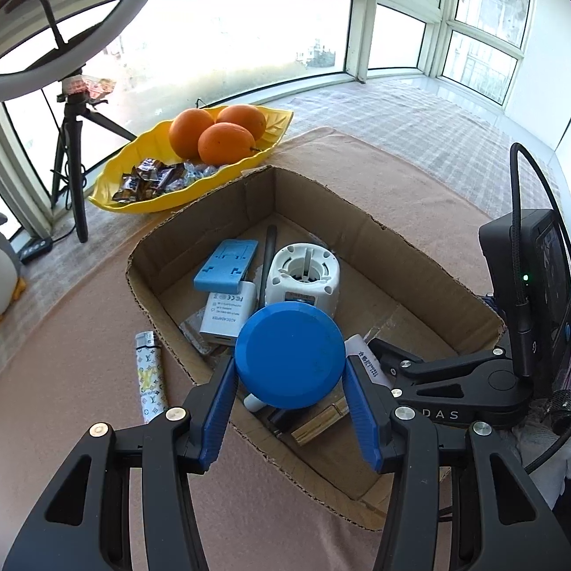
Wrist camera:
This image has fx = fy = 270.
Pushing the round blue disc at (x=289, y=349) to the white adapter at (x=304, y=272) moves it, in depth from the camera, farther
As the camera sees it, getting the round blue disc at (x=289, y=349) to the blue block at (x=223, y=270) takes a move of 0.052 m to the left, 0.041 m up and 0.097 m forward.
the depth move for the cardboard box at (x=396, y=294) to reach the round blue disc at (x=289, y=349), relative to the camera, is closer
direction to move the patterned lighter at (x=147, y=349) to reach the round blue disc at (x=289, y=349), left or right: right
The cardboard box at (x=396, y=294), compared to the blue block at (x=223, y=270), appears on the right side in the image.
